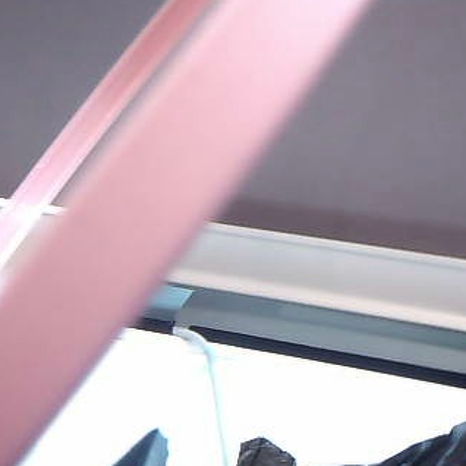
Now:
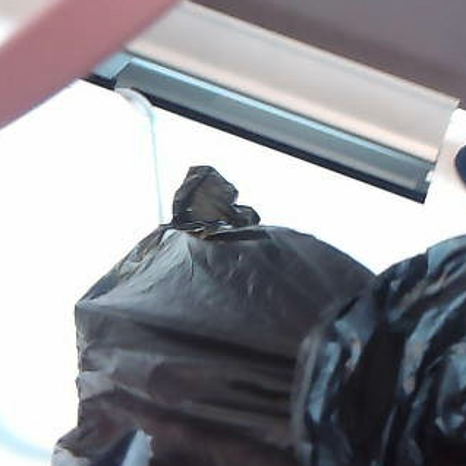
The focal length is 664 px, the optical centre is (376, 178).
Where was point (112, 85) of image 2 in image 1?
[169, 327]
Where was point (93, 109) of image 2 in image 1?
[150, 359]
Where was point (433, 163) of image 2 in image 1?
out of view
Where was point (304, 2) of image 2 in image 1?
[347, 200]
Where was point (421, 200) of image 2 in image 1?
out of view
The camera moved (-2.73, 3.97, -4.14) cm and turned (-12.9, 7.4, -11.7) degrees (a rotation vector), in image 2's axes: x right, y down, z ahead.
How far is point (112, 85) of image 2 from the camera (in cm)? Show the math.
Same point in image 1: (169, 327)
Lens distortion: small
With the camera's turn undone = (169, 327) rotated by (12.9, -7.4, 11.7) degrees = (63, 124)
Shift in x = 63 - 112 = -49 px
Pixels from centre = 63 - 376 = -313 px
Depth = (focal length · move right - pixels from centre · move ahead) / shift = (664 · (-2.73) - (-313) · (-4.14)) / (-49) = (-1812.72 - 1295.82) / (-49) = -3108.54 / (-49) = 63.4 cm
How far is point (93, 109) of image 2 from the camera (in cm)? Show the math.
Same point in image 1: (150, 359)
Lens distortion: small
With the camera's turn undone = (150, 359) rotated by (12.9, -7.4, 11.7) degrees = (39, 152)
Shift in x = 39 - 93 = -54 px
Pixels from centre = 39 - 376 = -337 px
Depth = (focal length · move right - pixels from centre · move ahead) / shift = (664 · (-2.73) - (-337) · (-4.14)) / (-54) = (-1812.72 - 1395.18) / (-54) = -3207.9 / (-54) = 59.4 cm
